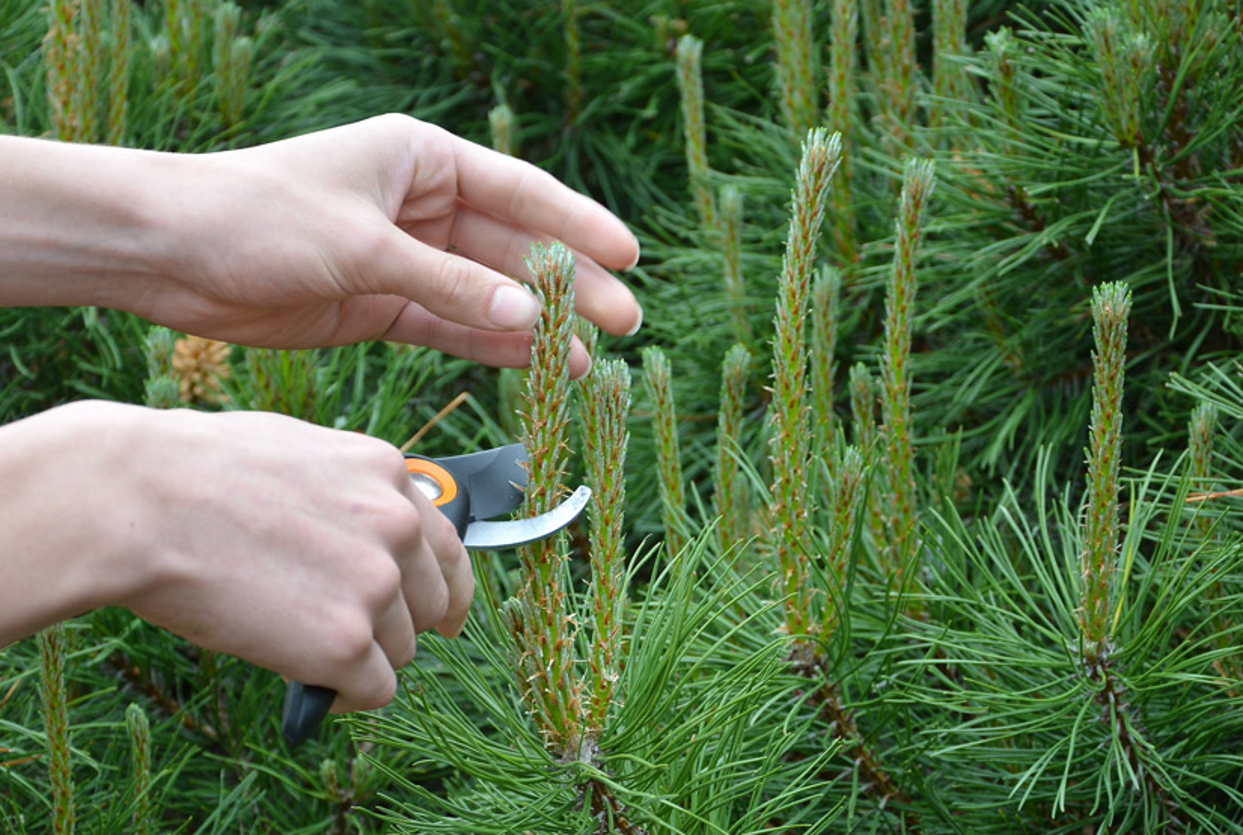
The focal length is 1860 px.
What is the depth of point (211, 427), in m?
0.58
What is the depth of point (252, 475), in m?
0.57
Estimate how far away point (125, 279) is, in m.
0.76
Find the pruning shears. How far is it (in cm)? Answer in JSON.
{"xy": [470, 519], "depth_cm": 70.0}
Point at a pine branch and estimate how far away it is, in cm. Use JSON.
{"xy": [544, 493], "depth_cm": 61.5}
